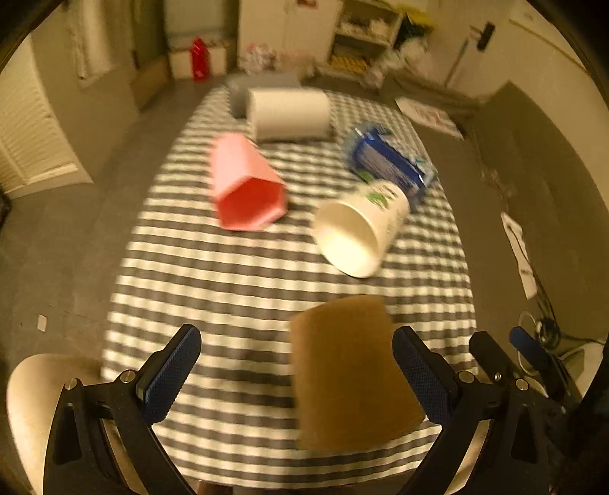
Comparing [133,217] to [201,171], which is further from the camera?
[133,217]

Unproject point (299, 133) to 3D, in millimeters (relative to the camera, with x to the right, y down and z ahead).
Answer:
(5, -159, 263)

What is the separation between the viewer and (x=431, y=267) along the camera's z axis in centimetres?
22.7

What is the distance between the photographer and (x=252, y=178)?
0.553 feet

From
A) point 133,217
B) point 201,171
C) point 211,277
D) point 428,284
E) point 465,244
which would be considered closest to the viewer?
point 211,277

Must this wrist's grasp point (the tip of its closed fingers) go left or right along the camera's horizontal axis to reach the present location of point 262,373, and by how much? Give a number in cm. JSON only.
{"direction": "left", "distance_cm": 2.6}

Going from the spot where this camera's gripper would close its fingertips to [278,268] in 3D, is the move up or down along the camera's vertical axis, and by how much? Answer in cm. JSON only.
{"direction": "up", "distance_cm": 2.8}

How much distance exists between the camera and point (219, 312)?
0.607 feet

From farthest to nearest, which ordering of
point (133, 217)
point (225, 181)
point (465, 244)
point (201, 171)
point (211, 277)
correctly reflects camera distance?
point (133, 217)
point (465, 244)
point (201, 171)
point (211, 277)
point (225, 181)

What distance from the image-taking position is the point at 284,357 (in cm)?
17.6

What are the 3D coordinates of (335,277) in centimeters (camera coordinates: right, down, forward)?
(3.6, 1.6, 21.2)

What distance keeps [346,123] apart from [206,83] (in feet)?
5.194

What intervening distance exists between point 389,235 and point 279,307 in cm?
10.8

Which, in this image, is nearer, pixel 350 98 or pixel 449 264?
pixel 449 264

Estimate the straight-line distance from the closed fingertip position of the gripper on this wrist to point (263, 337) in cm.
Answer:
6.3

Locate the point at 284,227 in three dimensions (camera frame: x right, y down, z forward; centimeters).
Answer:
(-1.1, -3.2, 22.6)

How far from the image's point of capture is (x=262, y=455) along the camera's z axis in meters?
0.137

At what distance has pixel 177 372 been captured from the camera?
7.9cm

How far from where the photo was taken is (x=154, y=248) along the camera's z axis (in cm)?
20.0

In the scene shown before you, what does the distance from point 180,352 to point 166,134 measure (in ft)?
4.245

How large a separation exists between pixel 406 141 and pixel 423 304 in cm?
28.1

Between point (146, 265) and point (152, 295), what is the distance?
0.104 feet

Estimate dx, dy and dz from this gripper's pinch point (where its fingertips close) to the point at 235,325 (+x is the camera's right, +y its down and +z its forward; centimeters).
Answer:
(-4.9, 1.8, 5.2)

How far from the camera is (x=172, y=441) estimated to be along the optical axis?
5.14 inches

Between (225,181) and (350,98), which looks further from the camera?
(350,98)

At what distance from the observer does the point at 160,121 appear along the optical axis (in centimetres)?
101.9

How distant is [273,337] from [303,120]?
0.788ft
